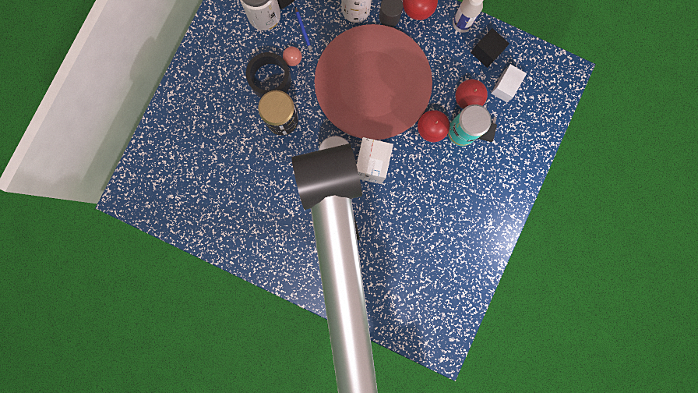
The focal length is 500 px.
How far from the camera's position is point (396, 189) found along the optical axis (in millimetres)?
1119

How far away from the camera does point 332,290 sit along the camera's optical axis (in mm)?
516

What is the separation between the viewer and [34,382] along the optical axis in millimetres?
1796

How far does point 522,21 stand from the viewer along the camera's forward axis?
1927 mm

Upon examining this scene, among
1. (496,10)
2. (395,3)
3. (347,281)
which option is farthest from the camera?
(496,10)

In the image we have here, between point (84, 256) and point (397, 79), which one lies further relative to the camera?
point (84, 256)

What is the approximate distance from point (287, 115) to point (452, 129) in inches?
14.10

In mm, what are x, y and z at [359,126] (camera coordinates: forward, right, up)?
(1116, 24, 157)

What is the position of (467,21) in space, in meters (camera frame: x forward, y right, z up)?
(1.092, 0.260, 0.385)

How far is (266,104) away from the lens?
1.019 m

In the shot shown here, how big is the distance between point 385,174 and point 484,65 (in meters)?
0.379

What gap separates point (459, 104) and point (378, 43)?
0.764 ft

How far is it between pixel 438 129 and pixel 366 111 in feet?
0.562

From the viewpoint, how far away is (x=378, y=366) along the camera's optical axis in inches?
71.48

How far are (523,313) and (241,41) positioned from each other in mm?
1383

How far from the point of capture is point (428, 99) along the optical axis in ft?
3.662

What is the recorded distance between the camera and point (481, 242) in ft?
3.648

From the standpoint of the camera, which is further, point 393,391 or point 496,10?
point 496,10

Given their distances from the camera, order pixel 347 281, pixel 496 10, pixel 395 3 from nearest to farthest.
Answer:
pixel 347 281, pixel 395 3, pixel 496 10

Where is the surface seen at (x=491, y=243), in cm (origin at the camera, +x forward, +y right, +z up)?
(111.2, 31.9, -10.6)

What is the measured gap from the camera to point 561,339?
1.832 m

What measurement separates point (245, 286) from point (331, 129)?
3.025 ft

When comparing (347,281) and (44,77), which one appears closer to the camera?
(347,281)
